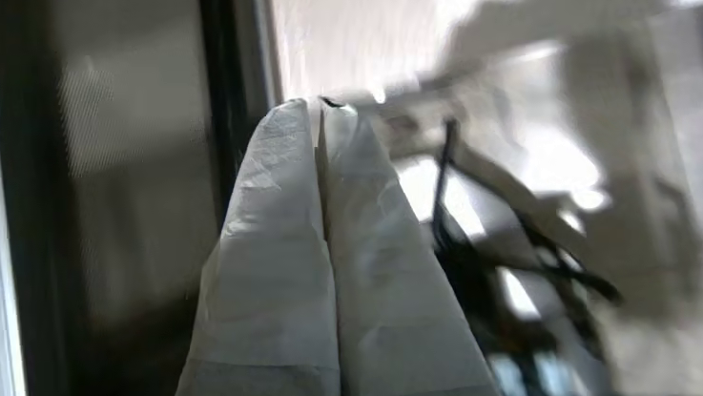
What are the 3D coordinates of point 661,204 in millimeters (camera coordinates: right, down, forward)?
(198, 3, 435)

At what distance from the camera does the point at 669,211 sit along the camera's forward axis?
43.4cm

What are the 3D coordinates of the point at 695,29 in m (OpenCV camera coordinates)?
(0.213, -0.107, 0.413)

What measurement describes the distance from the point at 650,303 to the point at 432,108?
0.193 meters

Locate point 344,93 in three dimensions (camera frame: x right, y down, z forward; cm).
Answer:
(-0.7, -8.1, 47.6)

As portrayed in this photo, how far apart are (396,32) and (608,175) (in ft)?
0.573

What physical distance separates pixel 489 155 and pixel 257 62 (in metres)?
0.194

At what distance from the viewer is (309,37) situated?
47.6 centimetres

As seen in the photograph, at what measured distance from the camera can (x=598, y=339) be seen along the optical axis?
45.8 cm

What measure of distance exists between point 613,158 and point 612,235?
0.052 meters

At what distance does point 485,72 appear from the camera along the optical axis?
0.449 meters

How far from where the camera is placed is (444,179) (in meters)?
0.467

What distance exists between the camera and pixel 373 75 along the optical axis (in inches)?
18.43

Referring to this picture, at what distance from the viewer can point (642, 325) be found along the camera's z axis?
1.472 ft

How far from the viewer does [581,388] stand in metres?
0.466

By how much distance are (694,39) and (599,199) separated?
0.116 meters

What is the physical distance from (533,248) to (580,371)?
91 mm

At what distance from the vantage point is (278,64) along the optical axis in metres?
0.488
